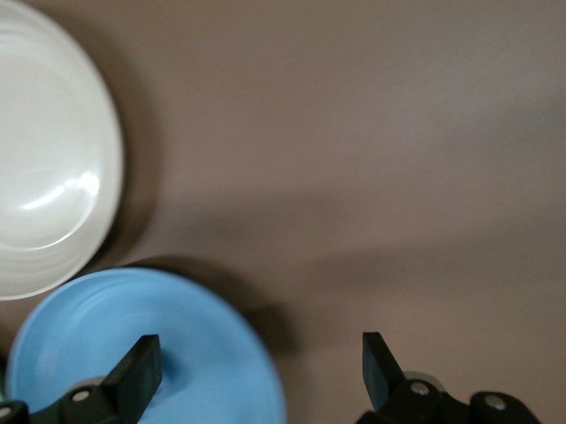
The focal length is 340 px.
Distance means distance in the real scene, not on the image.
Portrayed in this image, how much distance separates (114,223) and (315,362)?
0.556 feet

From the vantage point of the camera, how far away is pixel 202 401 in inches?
9.67

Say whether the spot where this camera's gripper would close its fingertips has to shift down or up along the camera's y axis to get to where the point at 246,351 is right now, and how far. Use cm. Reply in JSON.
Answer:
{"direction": "down", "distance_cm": 3.5}

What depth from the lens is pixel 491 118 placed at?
200 millimetres

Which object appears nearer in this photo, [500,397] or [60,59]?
[500,397]

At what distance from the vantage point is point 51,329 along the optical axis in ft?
0.776

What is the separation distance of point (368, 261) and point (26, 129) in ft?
0.823

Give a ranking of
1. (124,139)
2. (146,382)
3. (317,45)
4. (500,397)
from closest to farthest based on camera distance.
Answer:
(500,397)
(146,382)
(317,45)
(124,139)

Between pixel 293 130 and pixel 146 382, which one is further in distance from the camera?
pixel 293 130

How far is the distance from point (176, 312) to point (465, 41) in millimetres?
251

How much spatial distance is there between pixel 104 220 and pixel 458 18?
25.5 cm

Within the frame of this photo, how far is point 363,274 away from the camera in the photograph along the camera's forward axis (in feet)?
0.729

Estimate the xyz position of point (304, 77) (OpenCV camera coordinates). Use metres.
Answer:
(0.012, -0.084, 0.210)

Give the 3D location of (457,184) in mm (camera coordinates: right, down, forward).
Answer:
(105, -18, 207)

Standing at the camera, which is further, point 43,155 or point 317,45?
point 43,155

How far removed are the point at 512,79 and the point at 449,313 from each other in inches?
5.74

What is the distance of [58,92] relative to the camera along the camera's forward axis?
9.01 inches

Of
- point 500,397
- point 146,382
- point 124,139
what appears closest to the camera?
point 500,397

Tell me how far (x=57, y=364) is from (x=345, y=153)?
250mm

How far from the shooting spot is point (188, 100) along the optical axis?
220mm

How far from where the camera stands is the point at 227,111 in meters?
0.218

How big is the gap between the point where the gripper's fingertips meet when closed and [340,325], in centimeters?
8.2

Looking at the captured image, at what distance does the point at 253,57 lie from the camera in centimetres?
21.2

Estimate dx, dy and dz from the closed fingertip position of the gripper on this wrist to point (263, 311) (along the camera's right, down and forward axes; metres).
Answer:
(-0.004, 0.007, 0.069)

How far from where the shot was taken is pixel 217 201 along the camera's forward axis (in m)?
0.227

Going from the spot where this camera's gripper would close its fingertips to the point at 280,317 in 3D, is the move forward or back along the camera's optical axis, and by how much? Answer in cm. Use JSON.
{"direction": "forward", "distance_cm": 6.8}

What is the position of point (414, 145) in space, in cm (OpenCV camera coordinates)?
(7.9, -4.1, 20.7)
